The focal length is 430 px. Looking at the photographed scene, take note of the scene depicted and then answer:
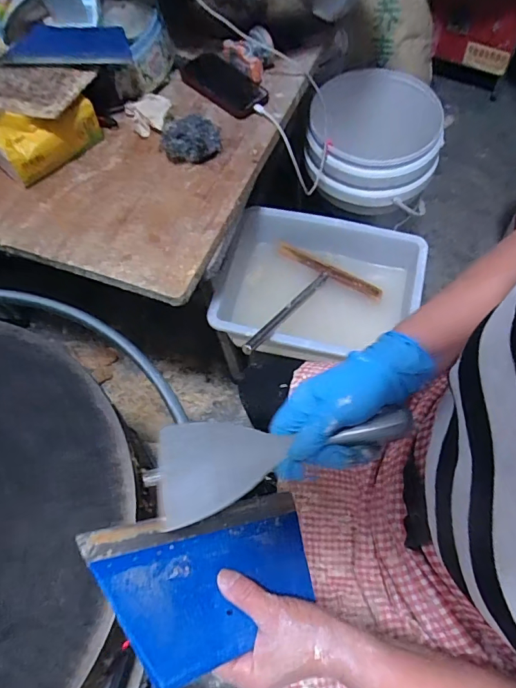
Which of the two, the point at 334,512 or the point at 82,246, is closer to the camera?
the point at 334,512

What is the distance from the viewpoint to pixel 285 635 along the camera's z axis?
289mm

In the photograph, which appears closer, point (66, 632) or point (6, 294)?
point (66, 632)

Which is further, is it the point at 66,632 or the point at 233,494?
the point at 66,632

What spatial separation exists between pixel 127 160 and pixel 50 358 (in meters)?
0.38

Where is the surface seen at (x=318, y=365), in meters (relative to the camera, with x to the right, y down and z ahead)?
(0.097, 0.042, 0.657)

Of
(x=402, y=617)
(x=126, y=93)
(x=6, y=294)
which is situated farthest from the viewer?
(x=126, y=93)

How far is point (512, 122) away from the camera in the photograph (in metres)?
1.49

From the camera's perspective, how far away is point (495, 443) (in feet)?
0.86

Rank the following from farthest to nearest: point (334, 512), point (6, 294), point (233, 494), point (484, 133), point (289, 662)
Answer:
point (484, 133) → point (6, 294) → point (334, 512) → point (233, 494) → point (289, 662)

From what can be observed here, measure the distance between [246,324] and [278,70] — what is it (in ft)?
1.51

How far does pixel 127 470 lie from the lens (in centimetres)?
50.7

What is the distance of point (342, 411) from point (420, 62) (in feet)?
5.05

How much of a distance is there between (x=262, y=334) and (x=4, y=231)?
409 mm

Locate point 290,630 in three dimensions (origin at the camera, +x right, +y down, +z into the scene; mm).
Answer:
(25, 217, 290)

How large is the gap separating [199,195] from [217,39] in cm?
37.4

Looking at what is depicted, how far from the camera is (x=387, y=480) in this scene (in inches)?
17.08

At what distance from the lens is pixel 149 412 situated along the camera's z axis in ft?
3.90

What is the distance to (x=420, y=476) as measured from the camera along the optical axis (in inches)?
14.77

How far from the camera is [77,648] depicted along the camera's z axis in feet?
1.36

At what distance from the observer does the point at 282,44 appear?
37.29 inches

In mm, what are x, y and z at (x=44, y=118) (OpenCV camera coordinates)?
(-298, -308, 752)

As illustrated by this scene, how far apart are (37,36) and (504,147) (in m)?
1.33
